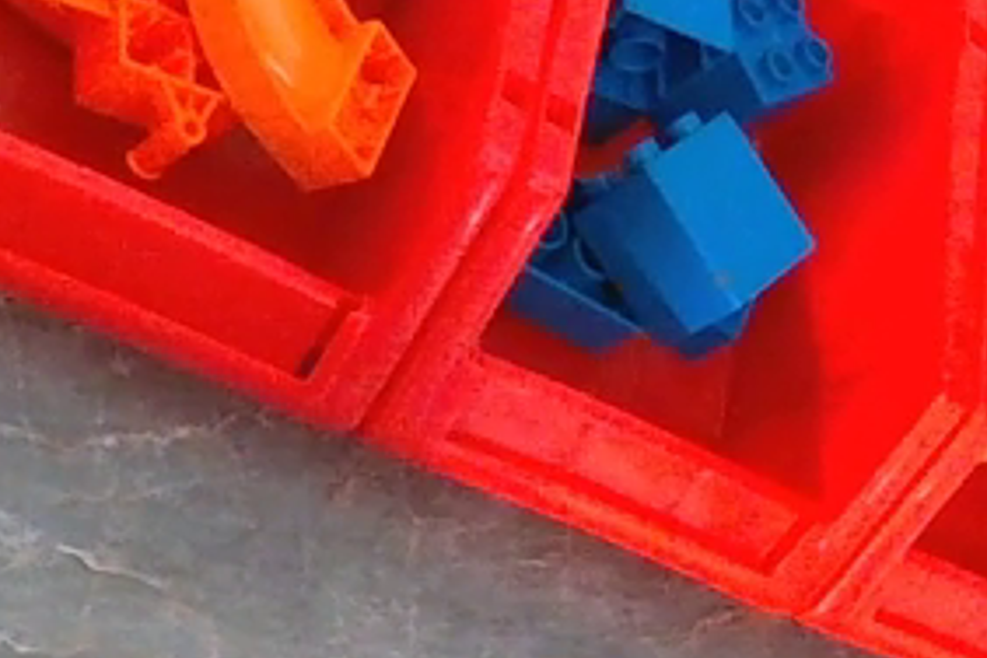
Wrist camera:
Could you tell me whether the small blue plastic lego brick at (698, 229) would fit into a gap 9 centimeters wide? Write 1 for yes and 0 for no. 1
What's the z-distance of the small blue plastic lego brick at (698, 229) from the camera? approx. 12.1 inches
